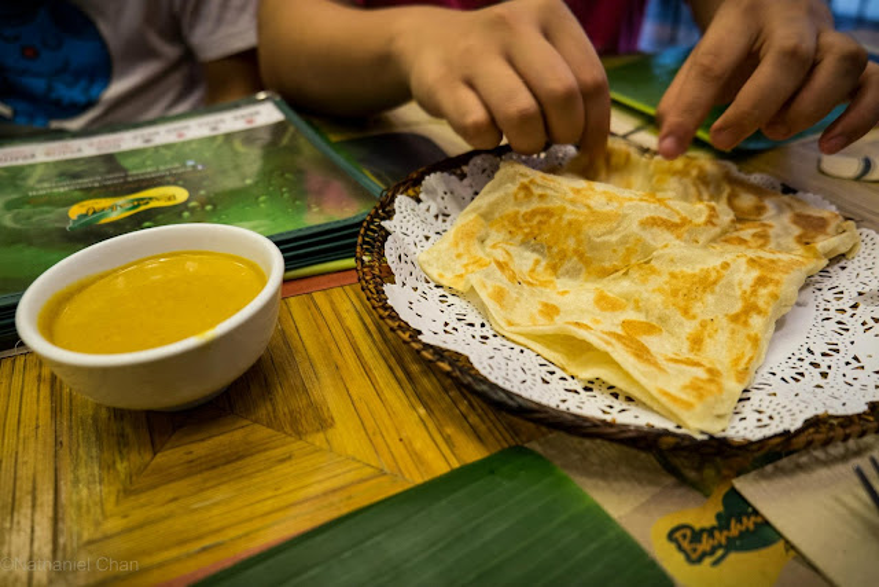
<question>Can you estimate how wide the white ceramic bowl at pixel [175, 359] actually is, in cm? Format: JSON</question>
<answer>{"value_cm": 9.2}</answer>
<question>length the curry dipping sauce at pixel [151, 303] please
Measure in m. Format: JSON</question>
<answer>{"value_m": 0.093}</answer>
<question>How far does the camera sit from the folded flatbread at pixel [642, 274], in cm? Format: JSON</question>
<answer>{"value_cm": 32.2}</answer>
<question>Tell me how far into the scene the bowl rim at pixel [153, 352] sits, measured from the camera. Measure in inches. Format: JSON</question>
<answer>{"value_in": 8.6}</answer>
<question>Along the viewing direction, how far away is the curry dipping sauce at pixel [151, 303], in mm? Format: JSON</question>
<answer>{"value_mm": 255}</answer>
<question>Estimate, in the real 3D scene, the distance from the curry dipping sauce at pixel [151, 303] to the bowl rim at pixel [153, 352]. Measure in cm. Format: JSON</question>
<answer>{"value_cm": 4.3}</answer>
